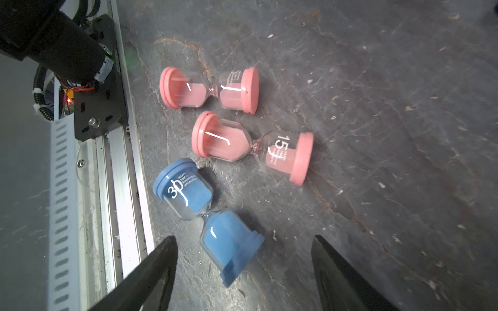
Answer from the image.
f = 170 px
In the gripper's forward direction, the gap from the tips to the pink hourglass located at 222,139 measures 3.3 inches.
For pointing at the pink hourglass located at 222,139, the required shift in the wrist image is up.
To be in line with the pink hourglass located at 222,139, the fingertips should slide 0.9 inches to the left.
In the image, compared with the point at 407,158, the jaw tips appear lower.
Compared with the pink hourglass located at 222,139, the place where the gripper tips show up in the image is lower.
